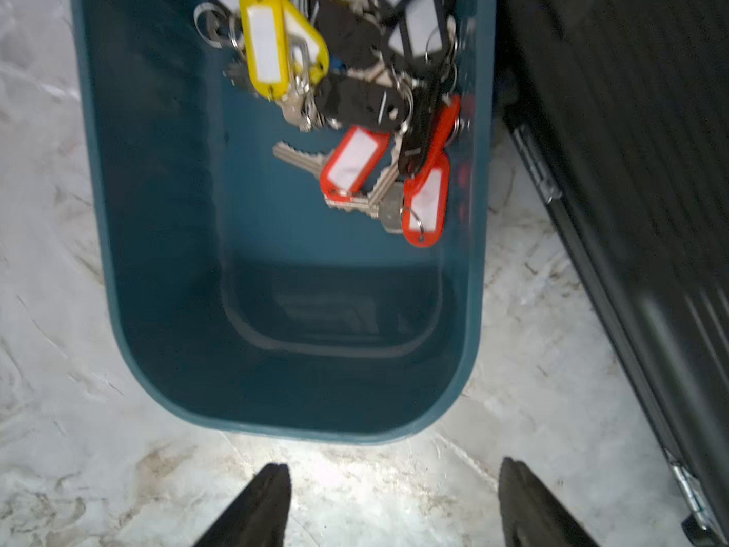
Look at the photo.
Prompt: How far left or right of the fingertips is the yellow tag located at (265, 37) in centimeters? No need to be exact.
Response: left: 7 centimeters

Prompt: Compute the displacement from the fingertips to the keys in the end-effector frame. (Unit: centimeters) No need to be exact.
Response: left: 2 centimeters, up: 8 centimeters, forward: 14 centimeters

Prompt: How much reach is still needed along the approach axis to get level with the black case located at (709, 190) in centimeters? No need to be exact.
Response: approximately 5 centimeters

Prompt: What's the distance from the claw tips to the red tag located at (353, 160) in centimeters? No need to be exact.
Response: approximately 15 centimeters

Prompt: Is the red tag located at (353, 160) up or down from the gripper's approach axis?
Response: up

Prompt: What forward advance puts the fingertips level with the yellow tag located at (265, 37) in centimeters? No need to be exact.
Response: approximately 15 centimeters

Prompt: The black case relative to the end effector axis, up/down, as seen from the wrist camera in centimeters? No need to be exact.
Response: up: 6 centimeters

